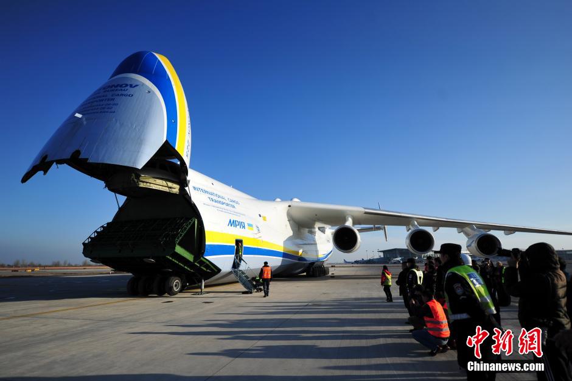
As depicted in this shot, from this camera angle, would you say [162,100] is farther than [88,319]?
Yes

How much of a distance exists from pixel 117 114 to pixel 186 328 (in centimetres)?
518

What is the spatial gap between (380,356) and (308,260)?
1626cm

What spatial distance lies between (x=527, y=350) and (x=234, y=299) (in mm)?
8287

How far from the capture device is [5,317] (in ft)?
23.5

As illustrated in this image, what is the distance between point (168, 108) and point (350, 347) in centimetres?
688

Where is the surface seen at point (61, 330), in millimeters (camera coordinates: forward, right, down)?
(5762, -3723, 2317)

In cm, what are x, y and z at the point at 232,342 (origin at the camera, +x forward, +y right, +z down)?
(489, -76, 213)

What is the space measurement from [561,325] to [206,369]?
3.26 meters

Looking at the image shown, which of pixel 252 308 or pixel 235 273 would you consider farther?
pixel 235 273

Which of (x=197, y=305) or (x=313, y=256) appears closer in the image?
(x=197, y=305)

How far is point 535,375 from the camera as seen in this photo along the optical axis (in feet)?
11.4

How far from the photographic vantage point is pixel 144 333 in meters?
5.50

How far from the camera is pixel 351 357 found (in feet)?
13.6

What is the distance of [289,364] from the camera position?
152 inches

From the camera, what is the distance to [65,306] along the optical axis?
8.78 meters

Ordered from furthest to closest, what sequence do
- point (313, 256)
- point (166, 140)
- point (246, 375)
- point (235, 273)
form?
point (313, 256), point (235, 273), point (166, 140), point (246, 375)

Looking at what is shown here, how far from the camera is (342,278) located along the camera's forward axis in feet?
65.4

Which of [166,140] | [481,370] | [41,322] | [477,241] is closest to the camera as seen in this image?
[481,370]

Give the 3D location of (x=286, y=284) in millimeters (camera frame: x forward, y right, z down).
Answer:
(16250, 14, 4376)

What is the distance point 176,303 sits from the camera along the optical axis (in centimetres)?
926

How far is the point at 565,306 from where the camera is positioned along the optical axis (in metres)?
2.82

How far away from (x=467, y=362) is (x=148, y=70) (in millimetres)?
9310
